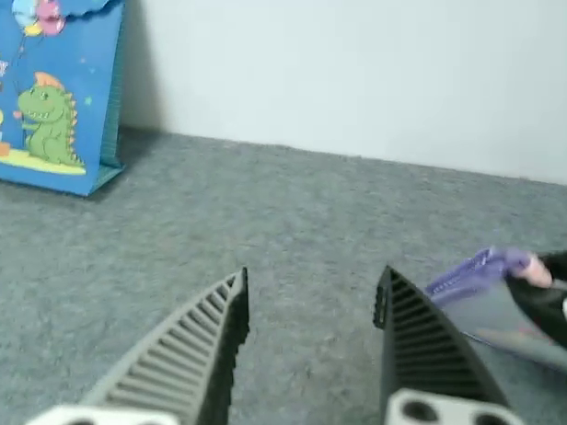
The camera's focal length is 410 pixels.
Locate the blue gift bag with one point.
<59, 86>
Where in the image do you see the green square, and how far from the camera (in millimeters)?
No green square in this image
